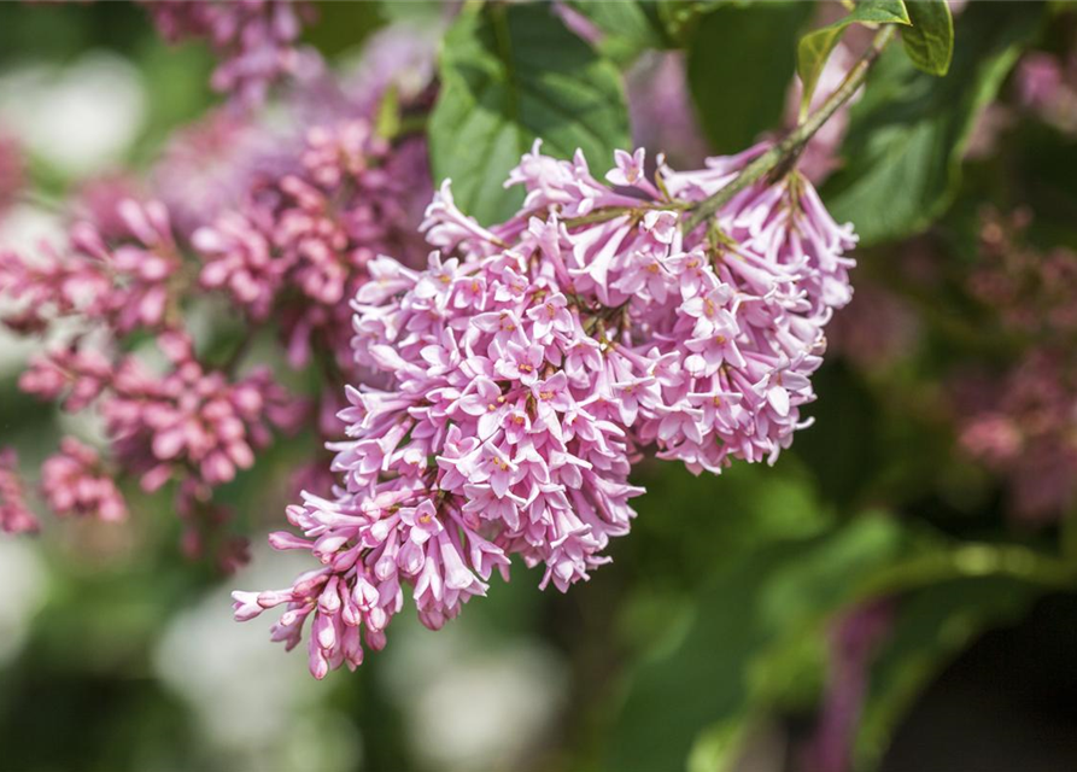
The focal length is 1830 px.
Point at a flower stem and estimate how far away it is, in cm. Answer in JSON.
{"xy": [792, 138], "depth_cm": 35.8}
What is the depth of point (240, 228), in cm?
42.1
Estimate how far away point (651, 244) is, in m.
0.34
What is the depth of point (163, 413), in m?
0.42
